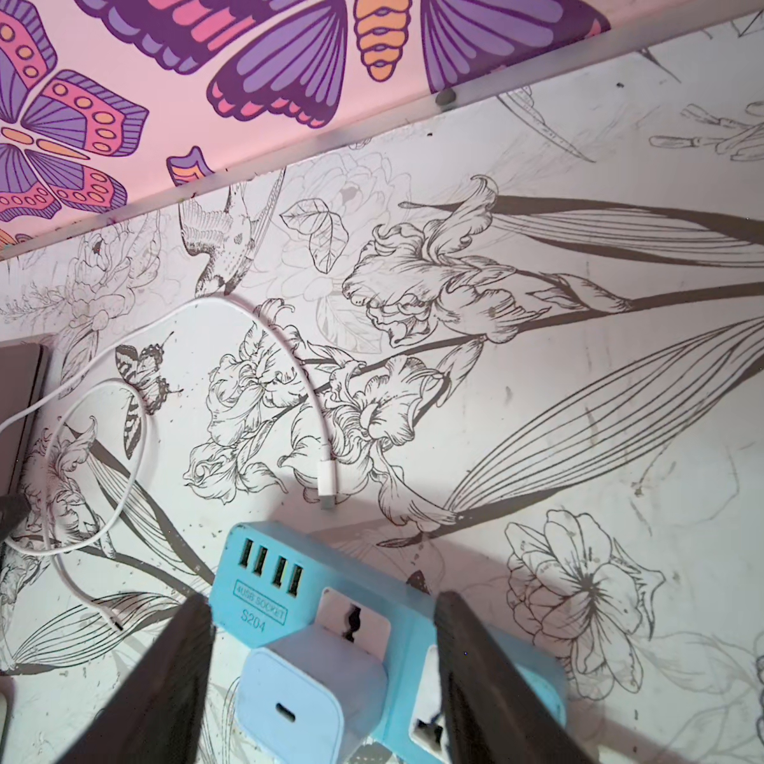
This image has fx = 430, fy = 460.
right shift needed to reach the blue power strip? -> No
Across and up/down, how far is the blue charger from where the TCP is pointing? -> Right 0.7 centimeters and down 7.1 centimeters
